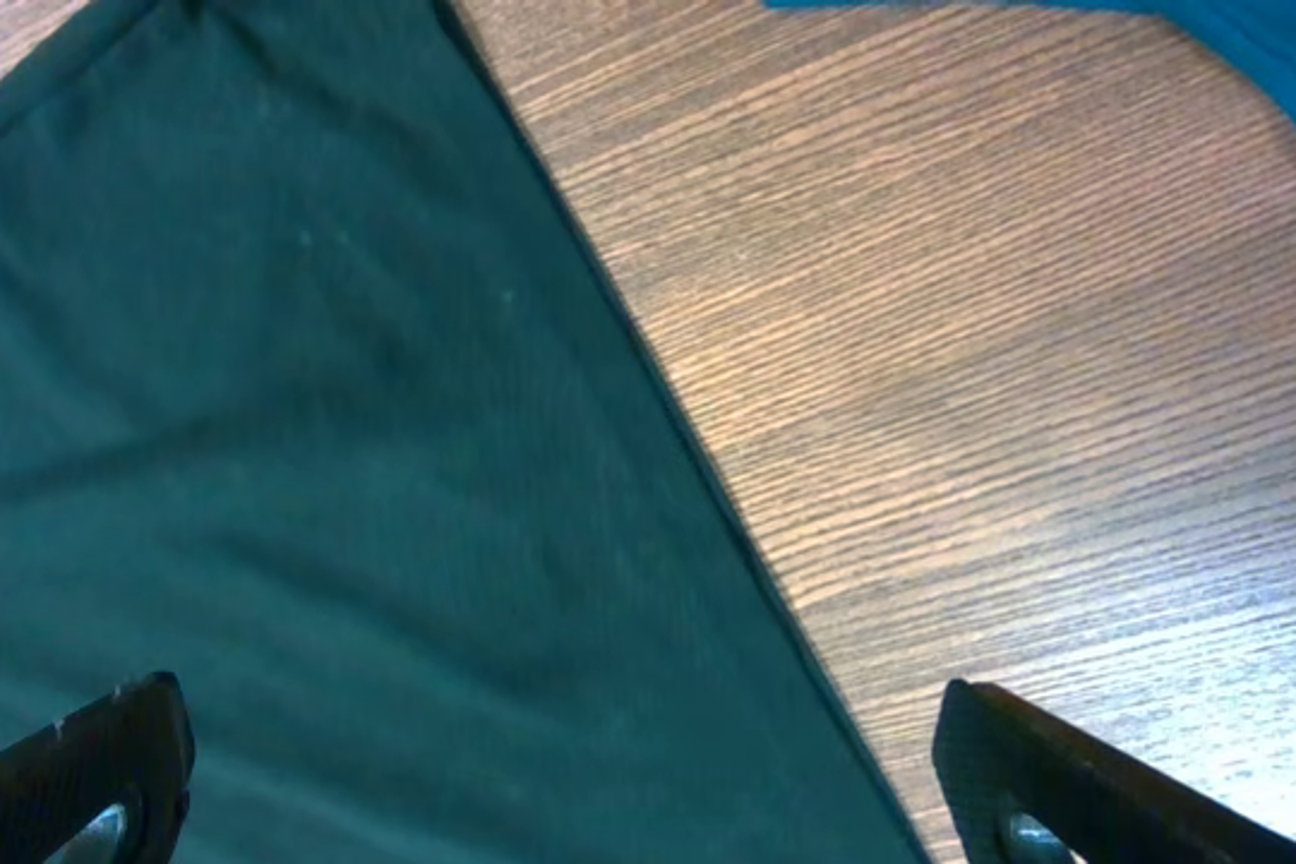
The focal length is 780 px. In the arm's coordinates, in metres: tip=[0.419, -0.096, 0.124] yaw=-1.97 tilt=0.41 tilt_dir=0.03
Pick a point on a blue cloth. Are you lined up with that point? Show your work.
Blue cloth: at (1290, 39)
Spot straight below the gripper: (663, 523)
Offset right in the picture ≈ 0.145 m
Offset up in the picture ≈ 0.122 m
Picture right, in the arm's axes = (cos(yaw), sin(yaw)) = (cos(-1.97), sin(-1.97)) = (-0.389, -0.921)
Picture up, in the arm's axes = (-sin(yaw), cos(yaw)) = (0.921, -0.389)
Move = offset right * picture right + offset up * picture up = 0.145 * (-0.389, -0.921) + 0.122 * (0.921, -0.389) = (0.056, -0.181) m
Goal = tip + move = (0.419, -0.096) + (0.056, -0.181) = (0.475, -0.277) m
Distance to move = sqrt(0.056^2 + (-0.181)^2) = 0.189 m
Lined up (within 0.02 m)? 0.189 >= 0.02, so no
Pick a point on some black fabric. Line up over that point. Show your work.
Black fabric: at (255, 433)
Spot straight below the gripper: (663, 523)
Offset right in the picture ≈ -0.132 m
Offset up in the picture ≈ 0.023 m
Picture right, in the arm's axes = (cos(yaw), sin(yaw)) = (cos(-1.97), sin(-1.97)) = (-0.389, -0.921)
Picture up, in the arm's axes = (-sin(yaw), cos(yaw)) = (0.921, -0.389)
Move = offset right * picture right + offset up * picture up = -0.132 * (-0.389, -0.921) + 0.023 * (0.921, -0.389) = (0.073, 0.113) m
Goal = tip + move = (0.419, -0.096) + (0.073, 0.113) = (0.492, 0.017) m
Distance to move = sqrt(0.073^2 + 0.113^2) = 0.135 m
Lined up already (within 0.02 m)? 0.135 >= 0.02, so no
